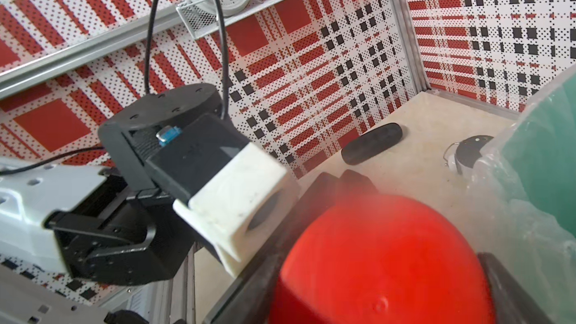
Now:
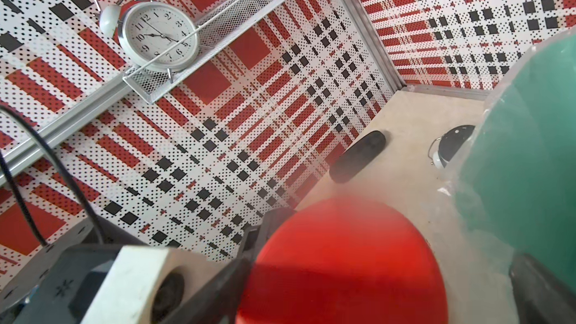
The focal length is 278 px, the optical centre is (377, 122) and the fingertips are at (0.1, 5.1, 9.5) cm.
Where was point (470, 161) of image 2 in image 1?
[511, 144]
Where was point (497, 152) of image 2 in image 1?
[535, 147]
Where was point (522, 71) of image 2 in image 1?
[572, 78]
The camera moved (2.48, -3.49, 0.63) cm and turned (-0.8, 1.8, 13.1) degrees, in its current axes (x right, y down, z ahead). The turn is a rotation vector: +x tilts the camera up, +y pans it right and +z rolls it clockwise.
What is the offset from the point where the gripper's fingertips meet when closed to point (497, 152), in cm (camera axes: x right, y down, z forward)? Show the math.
Same point in image 1: (535, 147)
Lens distortion: small
Without the rotation = (535, 147) rotated by (0.8, -1.8, -13.1) degrees = (525, 108)
Disparity in y = 108 − 152 = -44 px
Pixels from centre = 108 − 122 = -14 px
Depth = (focal length × move down − pixels from centre × move ahead) ÷ disparity = (278 × (-3.49) − (-14) × 0.63) ÷ (-44) = (-970.22 − (-8.82)) ÷ (-44) = -961.4 ÷ (-44) = 21.8 cm
Right of the camera ≈ 9.4 cm
Down from the camera ≈ 2.2 cm
From the fingertips = (right, down, depth) − fingertips = (9.4, 2.2, 21.8) − (0.1, 5.1, 9.5) = (9.3, -2.9, 12.3) cm
Between the fingers? no
